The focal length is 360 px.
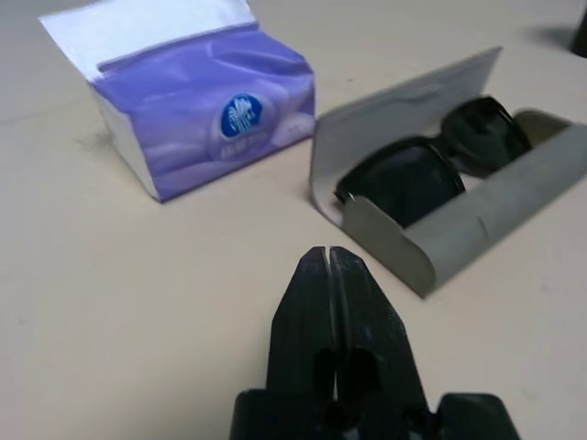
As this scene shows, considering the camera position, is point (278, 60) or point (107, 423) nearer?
point (107, 423)

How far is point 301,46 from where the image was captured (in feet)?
1.348

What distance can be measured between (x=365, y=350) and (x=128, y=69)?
0.630 ft

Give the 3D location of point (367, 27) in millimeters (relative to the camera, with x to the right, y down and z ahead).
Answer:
(93, -242, 453)

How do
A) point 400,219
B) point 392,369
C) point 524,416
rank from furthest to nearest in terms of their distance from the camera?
point 400,219 > point 524,416 > point 392,369

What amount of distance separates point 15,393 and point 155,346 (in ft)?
0.165

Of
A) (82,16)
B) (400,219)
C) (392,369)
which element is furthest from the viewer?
(82,16)

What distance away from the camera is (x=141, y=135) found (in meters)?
0.181

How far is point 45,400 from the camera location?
12.8 centimetres

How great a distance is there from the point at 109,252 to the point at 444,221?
0.160 m

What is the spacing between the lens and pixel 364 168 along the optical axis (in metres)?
0.188

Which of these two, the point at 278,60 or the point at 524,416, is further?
the point at 278,60

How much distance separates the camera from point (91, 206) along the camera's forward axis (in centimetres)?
21.1

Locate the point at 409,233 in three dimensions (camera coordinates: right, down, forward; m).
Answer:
(0.048, 0.006, 0.148)

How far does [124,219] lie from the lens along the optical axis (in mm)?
201

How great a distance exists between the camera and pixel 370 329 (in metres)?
0.077

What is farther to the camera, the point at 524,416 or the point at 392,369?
the point at 524,416

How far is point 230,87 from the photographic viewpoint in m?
0.203

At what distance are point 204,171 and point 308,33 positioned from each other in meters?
0.322

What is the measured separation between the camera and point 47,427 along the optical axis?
0.396 feet

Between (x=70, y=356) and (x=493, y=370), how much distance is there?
16.0 centimetres

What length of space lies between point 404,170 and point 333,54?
0.809ft

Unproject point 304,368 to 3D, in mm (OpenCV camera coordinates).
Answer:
(2, 29, 69)
